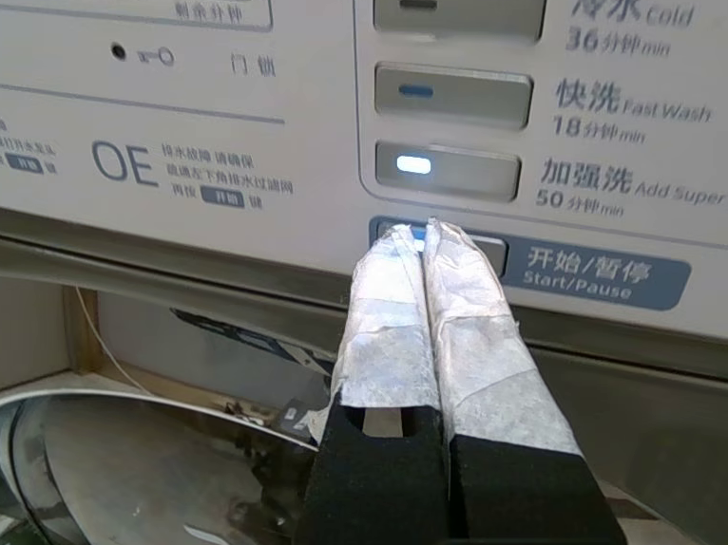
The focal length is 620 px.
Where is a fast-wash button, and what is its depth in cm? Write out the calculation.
Pixel: (478, 97)
Edge pixels: (375, 85), (530, 103)
Size in the image = √((530 − 375)² + (103 − 85)²) = 156 px
Actual size ≈ 3.4 cm
Distance from the camera = focal length × actual size ÷ size in the image = 620 × 3.4 ÷ 156 = 13.5 cm
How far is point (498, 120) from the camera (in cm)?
13.3
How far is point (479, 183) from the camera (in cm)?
14.2
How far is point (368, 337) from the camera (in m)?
0.102
